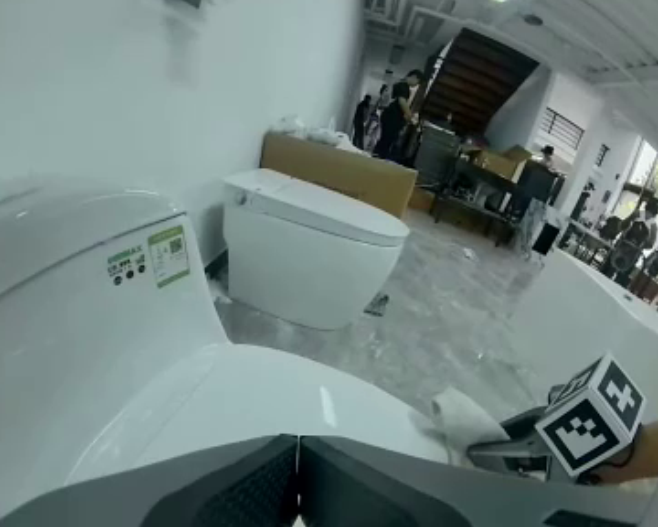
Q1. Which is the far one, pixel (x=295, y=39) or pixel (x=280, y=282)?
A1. Pixel (x=295, y=39).

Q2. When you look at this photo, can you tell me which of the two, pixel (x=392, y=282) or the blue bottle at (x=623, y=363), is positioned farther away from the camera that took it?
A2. Not in view.

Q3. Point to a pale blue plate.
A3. Not found.

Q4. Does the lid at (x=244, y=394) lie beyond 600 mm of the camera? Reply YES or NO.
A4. NO.

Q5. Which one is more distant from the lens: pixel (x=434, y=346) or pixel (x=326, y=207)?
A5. Pixel (x=434, y=346).

